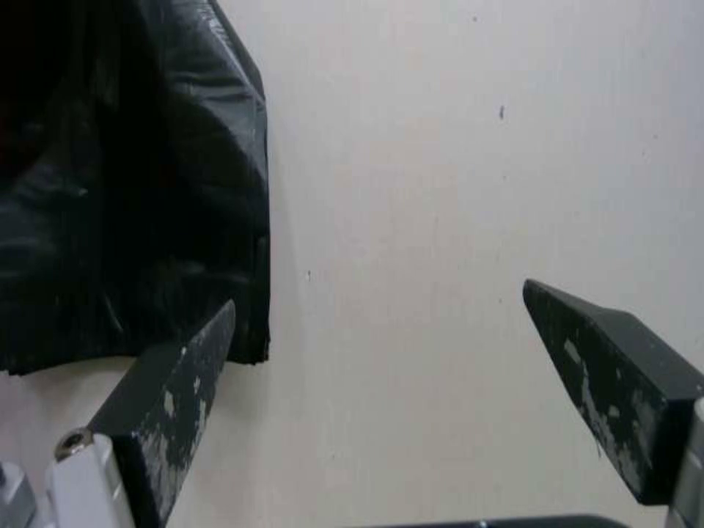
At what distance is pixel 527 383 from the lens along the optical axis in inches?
18.91

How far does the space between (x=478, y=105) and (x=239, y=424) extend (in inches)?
16.62

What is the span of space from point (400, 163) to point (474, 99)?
0.105 meters

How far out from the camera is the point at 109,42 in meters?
0.339

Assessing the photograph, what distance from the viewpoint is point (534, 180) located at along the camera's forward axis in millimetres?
442

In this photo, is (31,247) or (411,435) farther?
(411,435)

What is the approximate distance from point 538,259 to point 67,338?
1.843 ft

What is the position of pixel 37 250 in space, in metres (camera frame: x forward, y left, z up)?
(0.362, 0.323, 0.012)

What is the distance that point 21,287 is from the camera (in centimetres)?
36.5

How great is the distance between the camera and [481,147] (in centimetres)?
43.2

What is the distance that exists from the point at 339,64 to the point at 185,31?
0.524ft

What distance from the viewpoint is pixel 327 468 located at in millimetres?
477

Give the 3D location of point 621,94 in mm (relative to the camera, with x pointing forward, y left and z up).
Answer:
(436, -333, 159)

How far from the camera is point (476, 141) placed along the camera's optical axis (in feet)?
1.412

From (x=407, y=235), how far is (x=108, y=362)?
387 mm

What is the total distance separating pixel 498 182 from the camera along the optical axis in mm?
439

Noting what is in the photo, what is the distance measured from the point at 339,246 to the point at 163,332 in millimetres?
209

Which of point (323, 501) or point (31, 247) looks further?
point (323, 501)

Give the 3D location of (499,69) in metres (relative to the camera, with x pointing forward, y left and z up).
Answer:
(0.421, -0.175, 0.176)

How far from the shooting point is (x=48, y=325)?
0.380 meters
